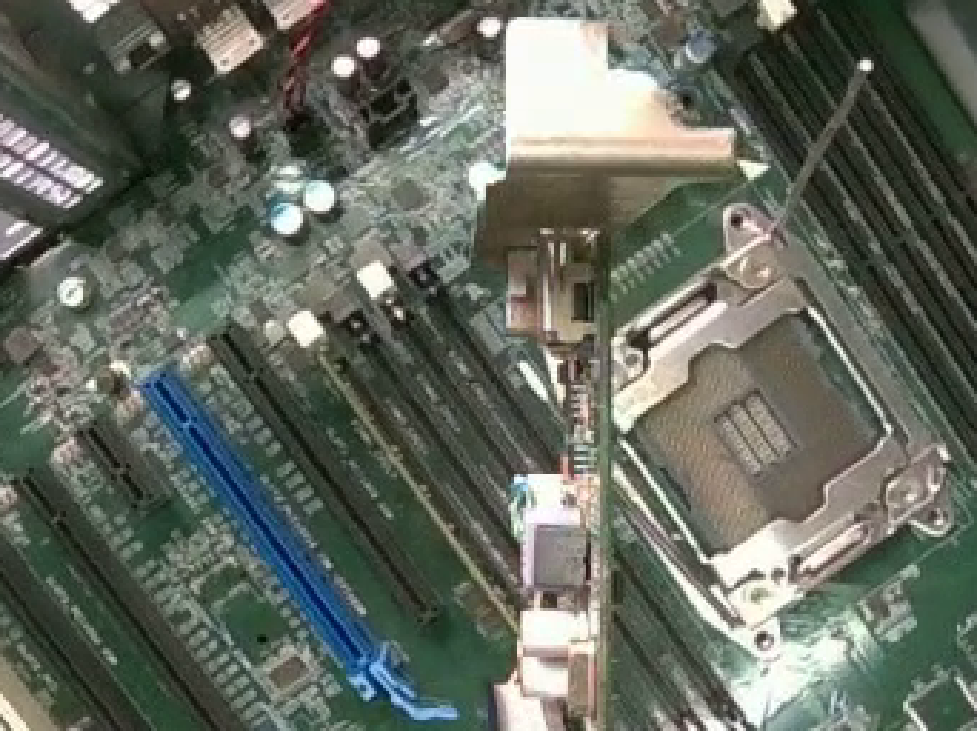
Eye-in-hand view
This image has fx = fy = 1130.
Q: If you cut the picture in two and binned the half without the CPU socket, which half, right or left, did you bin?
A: left
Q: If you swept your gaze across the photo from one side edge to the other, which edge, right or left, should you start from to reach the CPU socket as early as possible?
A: right
